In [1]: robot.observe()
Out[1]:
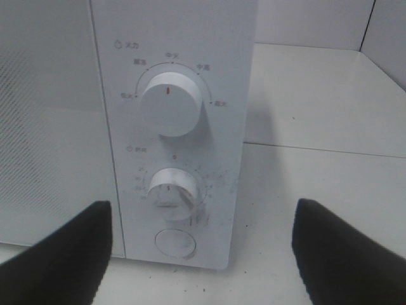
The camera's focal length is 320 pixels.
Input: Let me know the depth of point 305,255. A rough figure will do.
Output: 11 cm
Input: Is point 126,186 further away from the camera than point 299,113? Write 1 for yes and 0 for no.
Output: 0
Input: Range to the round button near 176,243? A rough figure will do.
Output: 27 cm
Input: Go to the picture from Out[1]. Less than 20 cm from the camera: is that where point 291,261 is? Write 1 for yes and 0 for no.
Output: 0
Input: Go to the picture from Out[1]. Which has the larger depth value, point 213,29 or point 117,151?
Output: point 117,151
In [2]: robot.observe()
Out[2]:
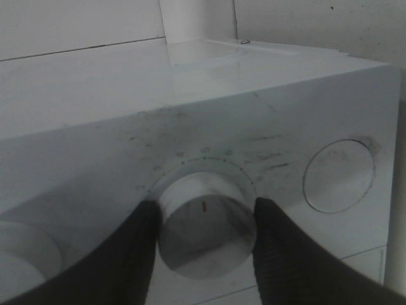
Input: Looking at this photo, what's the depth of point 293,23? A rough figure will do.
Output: 24 cm
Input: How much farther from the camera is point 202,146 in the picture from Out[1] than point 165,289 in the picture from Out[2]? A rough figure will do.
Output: 8 cm
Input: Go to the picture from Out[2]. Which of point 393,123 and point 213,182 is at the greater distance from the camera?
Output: point 393,123
